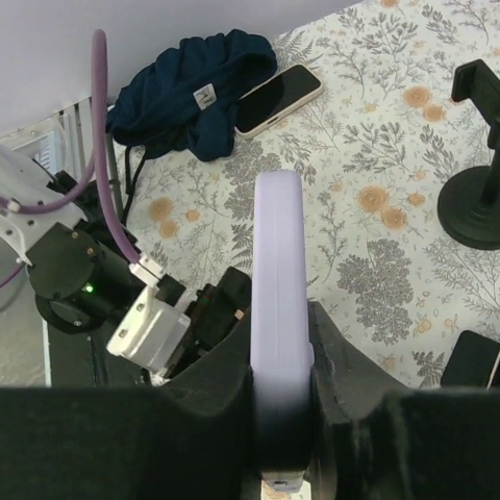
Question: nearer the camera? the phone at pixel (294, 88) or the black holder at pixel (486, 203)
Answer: black holder

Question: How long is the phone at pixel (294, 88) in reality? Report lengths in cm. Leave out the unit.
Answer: 14.1

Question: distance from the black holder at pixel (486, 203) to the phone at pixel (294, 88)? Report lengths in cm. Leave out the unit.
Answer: 34.1

